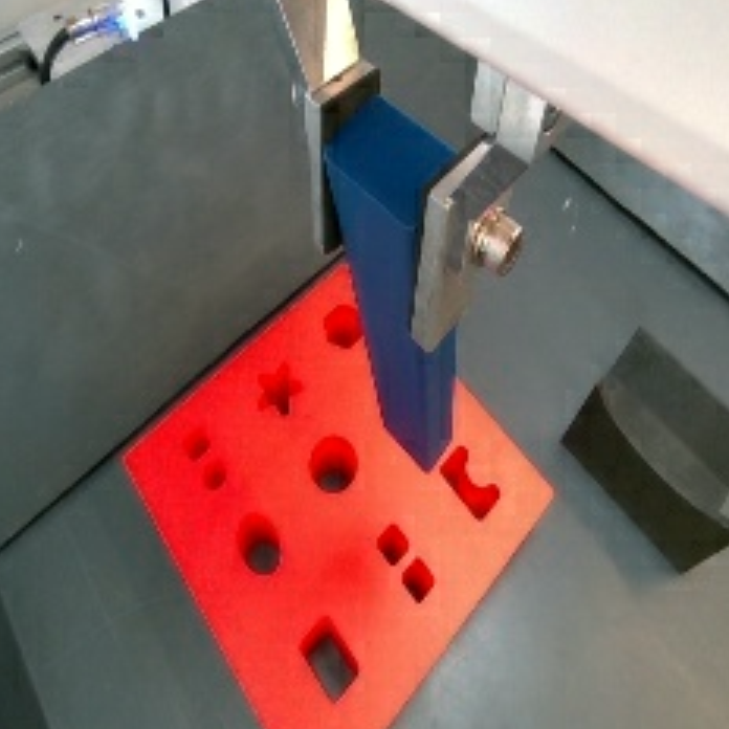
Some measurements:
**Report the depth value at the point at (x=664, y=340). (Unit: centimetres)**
48.2 cm

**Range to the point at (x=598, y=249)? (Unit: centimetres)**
52.9 cm

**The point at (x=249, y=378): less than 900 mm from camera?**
yes

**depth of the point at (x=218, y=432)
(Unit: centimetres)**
36.9 cm

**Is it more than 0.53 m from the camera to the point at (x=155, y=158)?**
no

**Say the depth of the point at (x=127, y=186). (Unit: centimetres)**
38.9 cm

